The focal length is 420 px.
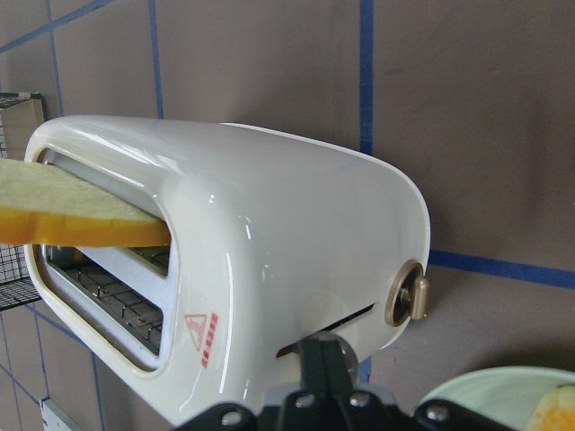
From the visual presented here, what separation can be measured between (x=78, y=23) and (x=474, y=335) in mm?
557

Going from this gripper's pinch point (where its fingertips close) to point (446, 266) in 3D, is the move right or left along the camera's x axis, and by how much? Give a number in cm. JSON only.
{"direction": "right", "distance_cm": 8.8}

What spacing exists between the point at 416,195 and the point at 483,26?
3.97 inches

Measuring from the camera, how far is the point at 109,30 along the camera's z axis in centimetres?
47.5

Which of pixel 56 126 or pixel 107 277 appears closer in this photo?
pixel 56 126

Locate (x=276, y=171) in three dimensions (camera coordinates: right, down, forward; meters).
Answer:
(-0.007, -0.018, 0.179)

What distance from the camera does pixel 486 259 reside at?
9.85 inches

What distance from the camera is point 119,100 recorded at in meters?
0.485

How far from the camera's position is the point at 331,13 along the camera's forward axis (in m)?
0.290

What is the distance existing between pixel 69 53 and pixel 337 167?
498 mm

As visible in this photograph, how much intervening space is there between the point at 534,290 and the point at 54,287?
29.1 cm

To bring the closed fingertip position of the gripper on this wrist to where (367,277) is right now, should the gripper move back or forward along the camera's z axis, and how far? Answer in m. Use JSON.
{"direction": "forward", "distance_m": 0.038}

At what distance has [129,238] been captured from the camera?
18.3 centimetres

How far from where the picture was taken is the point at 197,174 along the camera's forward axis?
164 millimetres

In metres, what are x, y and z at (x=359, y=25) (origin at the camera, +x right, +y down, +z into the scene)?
(0.045, -0.126, 0.278)

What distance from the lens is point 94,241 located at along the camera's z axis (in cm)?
17.1

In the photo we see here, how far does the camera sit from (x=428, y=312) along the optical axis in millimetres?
280

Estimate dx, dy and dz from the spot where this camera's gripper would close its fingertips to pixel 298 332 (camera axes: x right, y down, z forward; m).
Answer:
(-0.008, -0.013, 0.003)

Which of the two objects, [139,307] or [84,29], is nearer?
[139,307]

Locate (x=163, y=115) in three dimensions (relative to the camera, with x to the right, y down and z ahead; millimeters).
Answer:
(-136, -102, 435)

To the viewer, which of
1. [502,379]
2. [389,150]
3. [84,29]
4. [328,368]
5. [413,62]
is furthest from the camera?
[84,29]

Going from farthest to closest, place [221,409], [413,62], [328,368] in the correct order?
[413,62] > [328,368] > [221,409]

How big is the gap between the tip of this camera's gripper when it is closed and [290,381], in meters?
0.015

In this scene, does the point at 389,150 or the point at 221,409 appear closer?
the point at 221,409

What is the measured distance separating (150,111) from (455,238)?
34.1 centimetres

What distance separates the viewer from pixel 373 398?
11.4 cm

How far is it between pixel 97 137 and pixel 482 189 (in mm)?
216
